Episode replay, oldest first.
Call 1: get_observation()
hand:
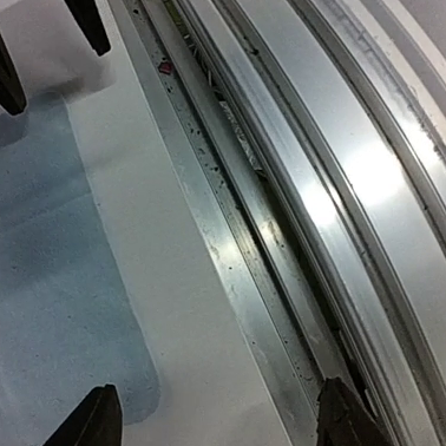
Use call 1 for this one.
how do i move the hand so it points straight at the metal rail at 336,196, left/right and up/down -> 4 cm right; 3 cm up
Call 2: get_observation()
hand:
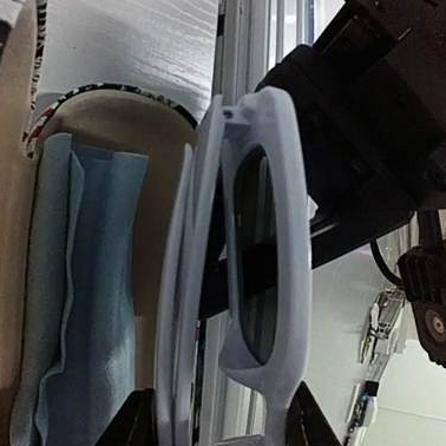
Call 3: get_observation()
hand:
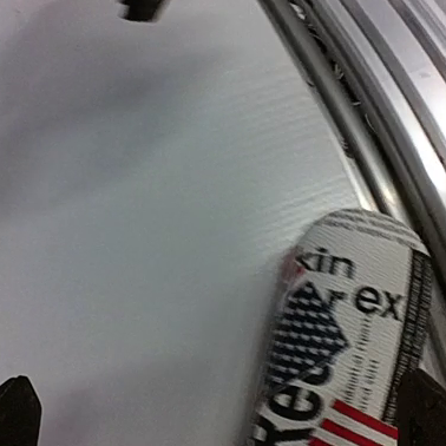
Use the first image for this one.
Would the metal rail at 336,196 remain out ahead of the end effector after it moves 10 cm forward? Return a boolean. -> false
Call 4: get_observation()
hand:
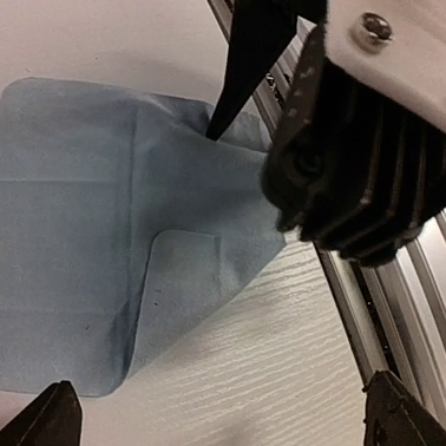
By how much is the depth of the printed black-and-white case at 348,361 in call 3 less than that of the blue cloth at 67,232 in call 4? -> 3 cm
